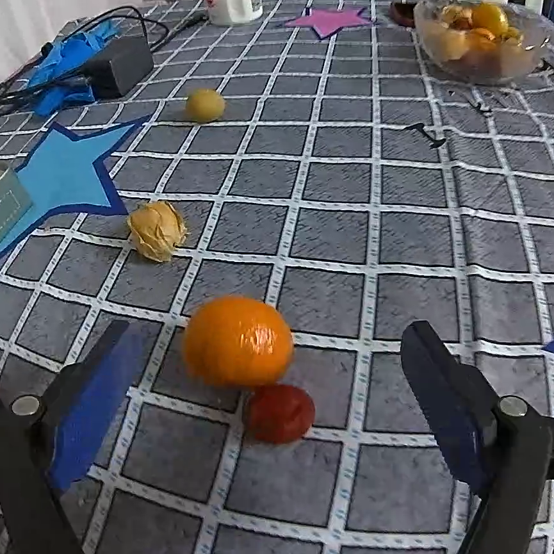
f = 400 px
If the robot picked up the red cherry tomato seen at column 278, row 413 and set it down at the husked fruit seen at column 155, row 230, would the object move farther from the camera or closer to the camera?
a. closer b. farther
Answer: b
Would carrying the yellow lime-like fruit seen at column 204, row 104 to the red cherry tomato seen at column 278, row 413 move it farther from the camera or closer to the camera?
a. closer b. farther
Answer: a
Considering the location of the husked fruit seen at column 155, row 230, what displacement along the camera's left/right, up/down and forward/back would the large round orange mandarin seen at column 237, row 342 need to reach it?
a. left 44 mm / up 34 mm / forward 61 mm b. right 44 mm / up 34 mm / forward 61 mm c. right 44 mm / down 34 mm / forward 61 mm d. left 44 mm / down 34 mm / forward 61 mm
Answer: a
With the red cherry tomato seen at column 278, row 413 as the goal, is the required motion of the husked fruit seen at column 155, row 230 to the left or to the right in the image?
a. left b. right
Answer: b
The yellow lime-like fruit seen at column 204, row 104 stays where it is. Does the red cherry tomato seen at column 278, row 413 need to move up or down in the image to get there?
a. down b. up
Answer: b
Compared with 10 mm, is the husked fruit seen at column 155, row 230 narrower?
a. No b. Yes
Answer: a
